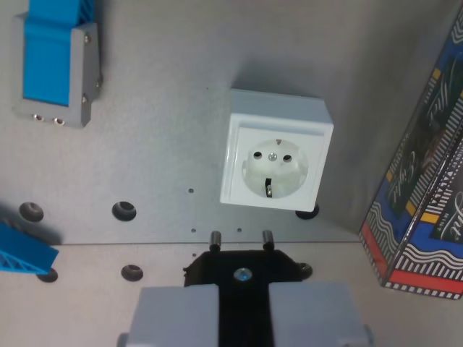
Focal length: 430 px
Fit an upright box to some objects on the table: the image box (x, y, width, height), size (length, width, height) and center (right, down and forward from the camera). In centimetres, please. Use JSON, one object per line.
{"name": "white power socket", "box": [220, 90, 114, 122], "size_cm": [6.2, 6.0, 5.0], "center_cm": [2.6, -1.7, 28.2]}

